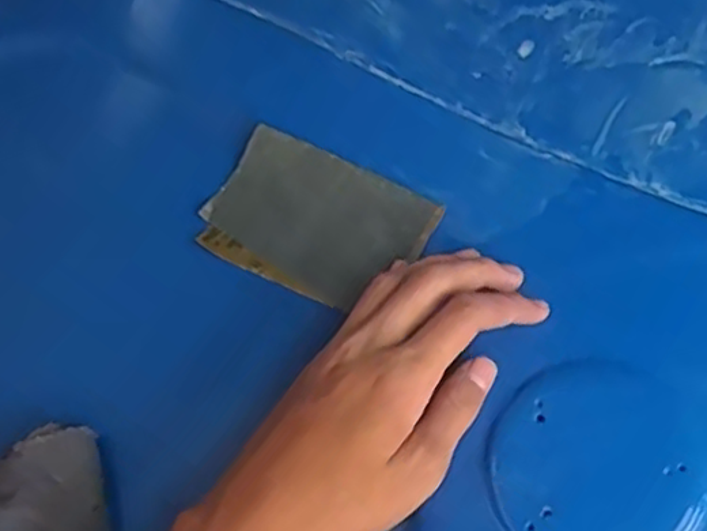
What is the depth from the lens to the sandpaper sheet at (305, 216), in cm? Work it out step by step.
Opposite edges: (229, 174), (416, 259)
Physical size across the line of sight: about 10.3 cm
Apparent size = sqrt((416 - 229)^2 + (259 - 174)^2) = 205 px
Focal length: about 830 px
Depth = focal length * physical size / apparent size = 830 * 10.3 / 205 = 41.7 cm
